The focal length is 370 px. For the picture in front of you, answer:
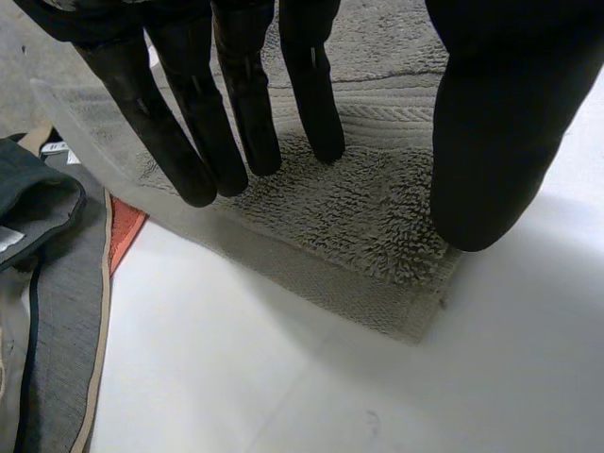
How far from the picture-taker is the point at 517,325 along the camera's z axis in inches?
3.75

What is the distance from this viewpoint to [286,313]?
0.137m

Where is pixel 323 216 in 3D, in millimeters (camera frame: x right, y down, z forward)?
(8, -5, 144)

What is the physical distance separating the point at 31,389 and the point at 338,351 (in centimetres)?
16.8

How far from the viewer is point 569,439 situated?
8.1cm

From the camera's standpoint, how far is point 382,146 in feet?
0.475

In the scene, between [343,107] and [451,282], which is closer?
[451,282]

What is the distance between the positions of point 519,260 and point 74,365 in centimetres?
20.2

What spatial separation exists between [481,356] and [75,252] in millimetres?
230

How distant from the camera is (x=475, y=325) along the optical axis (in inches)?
3.91

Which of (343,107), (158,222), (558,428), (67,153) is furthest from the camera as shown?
(67,153)

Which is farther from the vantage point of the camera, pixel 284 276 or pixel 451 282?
pixel 284 276

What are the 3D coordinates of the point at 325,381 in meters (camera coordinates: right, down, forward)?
(0.007, 0.047, 0.114)

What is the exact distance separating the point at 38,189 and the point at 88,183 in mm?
39

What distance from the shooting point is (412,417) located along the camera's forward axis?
3.78 inches

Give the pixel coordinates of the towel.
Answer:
(369,208)

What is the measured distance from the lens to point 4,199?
20.3cm

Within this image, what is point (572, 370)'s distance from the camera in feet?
0.284
